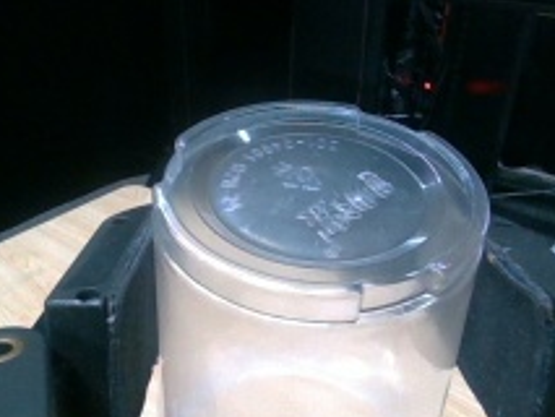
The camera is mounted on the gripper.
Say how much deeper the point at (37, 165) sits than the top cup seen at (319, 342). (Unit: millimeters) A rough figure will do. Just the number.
1141
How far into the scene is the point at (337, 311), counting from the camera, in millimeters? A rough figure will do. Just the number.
69
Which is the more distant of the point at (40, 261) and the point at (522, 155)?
point at (522, 155)
